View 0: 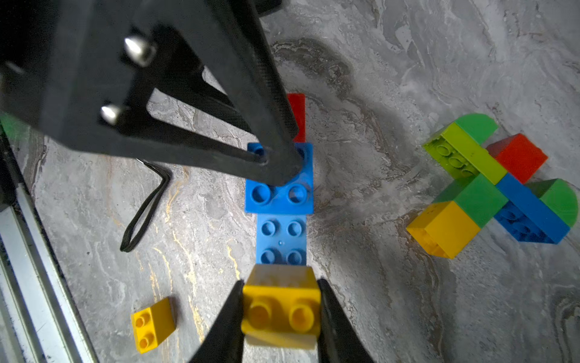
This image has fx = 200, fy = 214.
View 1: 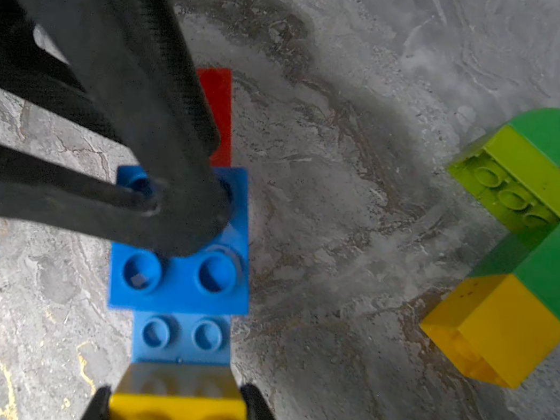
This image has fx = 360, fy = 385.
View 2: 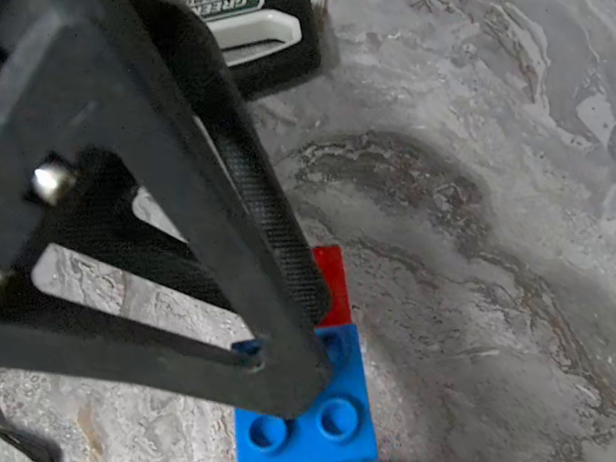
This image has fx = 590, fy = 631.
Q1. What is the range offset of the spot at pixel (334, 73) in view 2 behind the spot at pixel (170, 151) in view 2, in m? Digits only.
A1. 0.281

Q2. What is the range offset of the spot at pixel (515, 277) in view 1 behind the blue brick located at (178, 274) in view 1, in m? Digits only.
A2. 0.126

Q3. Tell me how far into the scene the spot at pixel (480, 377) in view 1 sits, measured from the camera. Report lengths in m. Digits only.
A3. 0.218

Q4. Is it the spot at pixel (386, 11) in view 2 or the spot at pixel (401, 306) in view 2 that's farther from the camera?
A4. spot at pixel (386, 11) in view 2

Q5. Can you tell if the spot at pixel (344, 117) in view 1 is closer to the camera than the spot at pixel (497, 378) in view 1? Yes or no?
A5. No

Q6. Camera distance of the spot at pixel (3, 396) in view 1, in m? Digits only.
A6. 0.168

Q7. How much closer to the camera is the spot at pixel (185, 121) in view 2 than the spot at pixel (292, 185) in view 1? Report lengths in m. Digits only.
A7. 0.126

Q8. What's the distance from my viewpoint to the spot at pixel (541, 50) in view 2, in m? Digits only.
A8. 0.375

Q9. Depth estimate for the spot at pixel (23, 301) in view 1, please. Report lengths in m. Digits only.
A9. 0.180

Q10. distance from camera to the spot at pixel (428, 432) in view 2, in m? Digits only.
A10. 0.255

